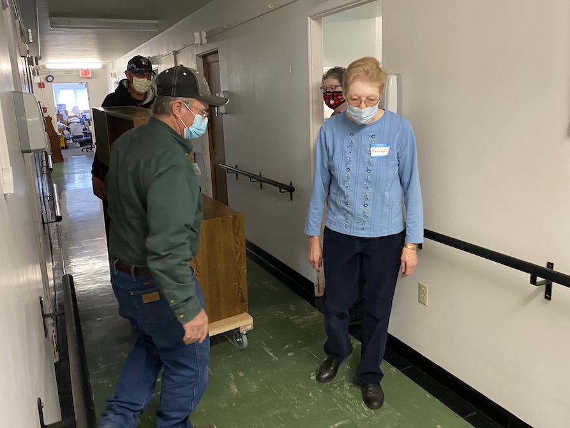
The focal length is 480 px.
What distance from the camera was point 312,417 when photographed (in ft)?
7.30

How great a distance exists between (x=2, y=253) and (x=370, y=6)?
3.85m

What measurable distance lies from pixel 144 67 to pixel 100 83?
1208 cm

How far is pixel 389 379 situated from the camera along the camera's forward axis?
2.51 metres

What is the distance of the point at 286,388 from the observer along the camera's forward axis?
245 cm

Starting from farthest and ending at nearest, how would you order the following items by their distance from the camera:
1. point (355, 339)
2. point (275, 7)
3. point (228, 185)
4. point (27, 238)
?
1. point (228, 185)
2. point (275, 7)
3. point (355, 339)
4. point (27, 238)

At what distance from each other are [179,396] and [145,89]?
2.18 m

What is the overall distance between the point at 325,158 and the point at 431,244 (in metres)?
0.71

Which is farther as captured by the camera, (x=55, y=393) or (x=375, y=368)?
(x=375, y=368)

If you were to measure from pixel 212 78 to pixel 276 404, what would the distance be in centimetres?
379

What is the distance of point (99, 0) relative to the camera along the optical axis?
15.3 feet

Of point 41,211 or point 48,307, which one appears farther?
point 41,211

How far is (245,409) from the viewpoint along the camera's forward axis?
2.29 m

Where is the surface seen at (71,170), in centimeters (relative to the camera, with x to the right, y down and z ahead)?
(-468, -94, 1042)

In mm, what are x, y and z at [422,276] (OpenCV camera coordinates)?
(711, 321, 2492)

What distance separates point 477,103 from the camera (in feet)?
6.62

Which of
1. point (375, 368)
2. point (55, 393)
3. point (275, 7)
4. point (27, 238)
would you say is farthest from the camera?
point (275, 7)

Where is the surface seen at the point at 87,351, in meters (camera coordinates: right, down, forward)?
(-1.18, 0.82, 2.85)

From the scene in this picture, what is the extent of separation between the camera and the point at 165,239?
1.50 meters

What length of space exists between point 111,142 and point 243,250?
3.37 ft

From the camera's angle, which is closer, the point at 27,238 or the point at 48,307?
the point at 27,238

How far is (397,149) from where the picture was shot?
207 cm

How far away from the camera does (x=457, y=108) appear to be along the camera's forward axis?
2116 mm
